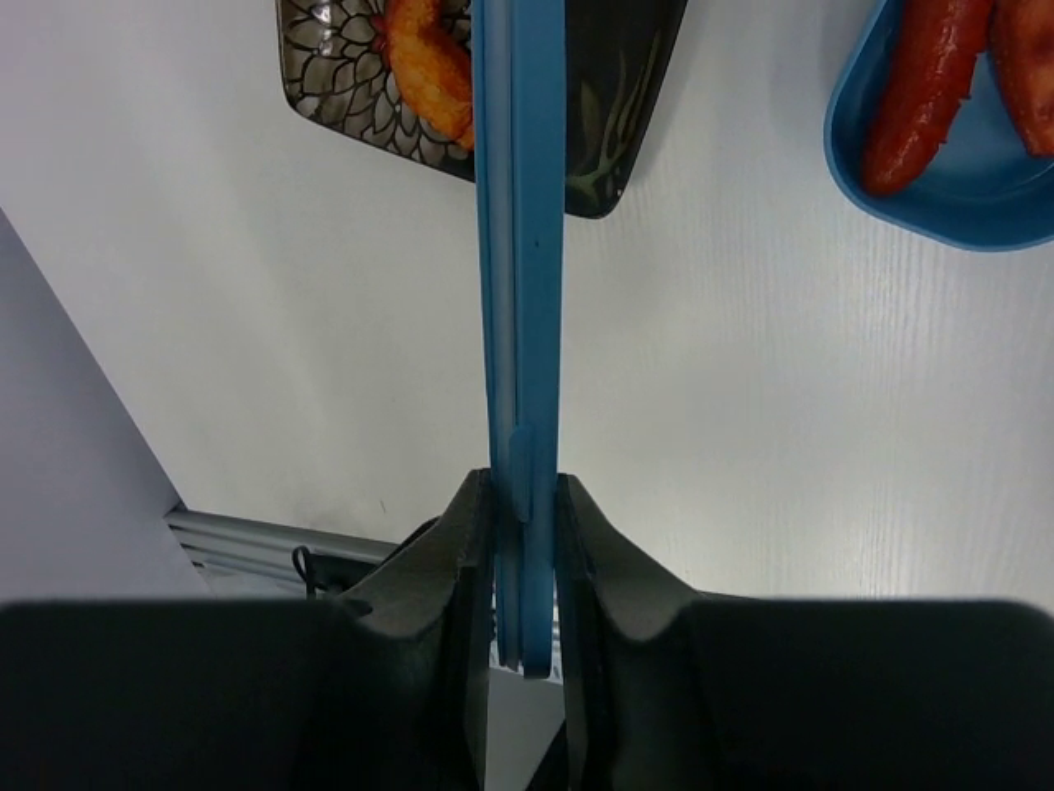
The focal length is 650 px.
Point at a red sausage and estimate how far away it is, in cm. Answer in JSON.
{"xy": [942, 42], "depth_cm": 21.8}
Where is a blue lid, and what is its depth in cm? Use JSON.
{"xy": [517, 37], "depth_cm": 9.0}
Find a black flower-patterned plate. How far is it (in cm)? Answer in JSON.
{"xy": [338, 74], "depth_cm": 33.0}
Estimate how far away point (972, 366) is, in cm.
30.4
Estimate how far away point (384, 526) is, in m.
0.565
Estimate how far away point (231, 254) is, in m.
0.453
